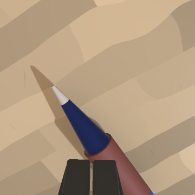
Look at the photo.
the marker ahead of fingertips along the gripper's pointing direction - 34 mm
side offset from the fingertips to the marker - 5 mm right
